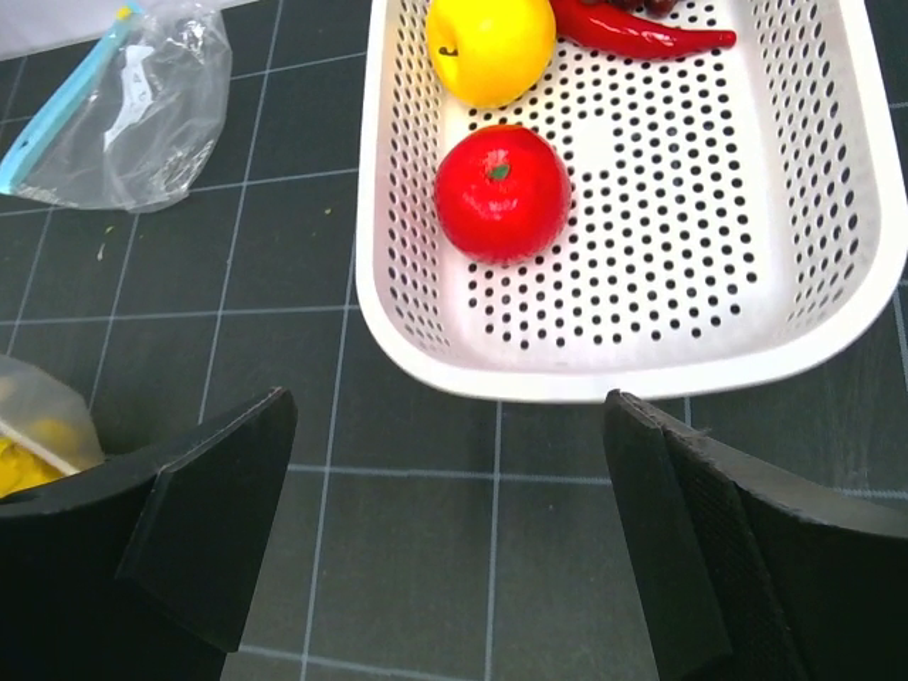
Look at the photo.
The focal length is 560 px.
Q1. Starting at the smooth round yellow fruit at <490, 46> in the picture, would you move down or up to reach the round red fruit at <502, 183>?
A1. Down.

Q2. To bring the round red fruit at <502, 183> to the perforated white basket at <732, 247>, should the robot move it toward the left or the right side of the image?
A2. Right.

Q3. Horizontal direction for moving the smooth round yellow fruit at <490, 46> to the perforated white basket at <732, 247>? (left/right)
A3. Right.

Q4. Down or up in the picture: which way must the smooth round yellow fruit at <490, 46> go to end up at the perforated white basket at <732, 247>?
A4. Down.

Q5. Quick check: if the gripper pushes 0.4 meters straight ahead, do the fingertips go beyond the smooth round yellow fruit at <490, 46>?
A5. Yes.

